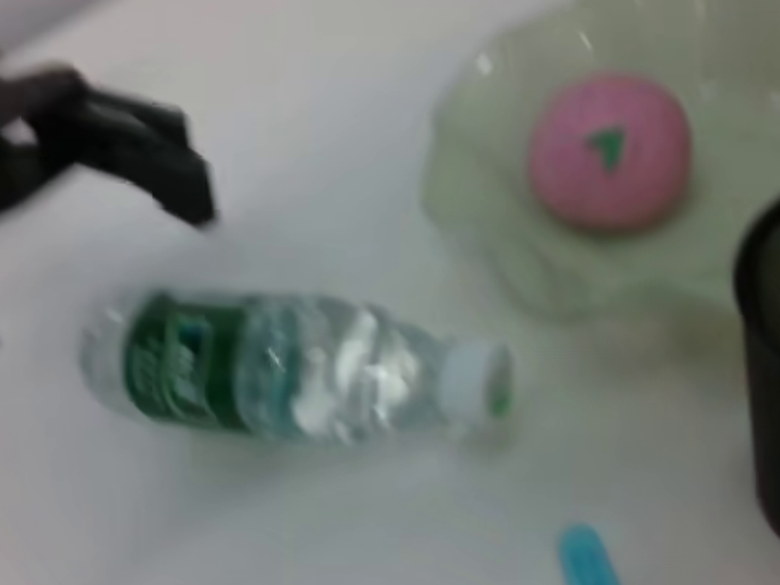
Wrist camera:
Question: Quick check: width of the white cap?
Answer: 2.6 centimetres

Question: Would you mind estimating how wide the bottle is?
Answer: 5.6 centimetres

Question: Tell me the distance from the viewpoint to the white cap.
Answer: 34.6 centimetres

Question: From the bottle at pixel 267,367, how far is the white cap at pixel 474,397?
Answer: 8.0 centimetres

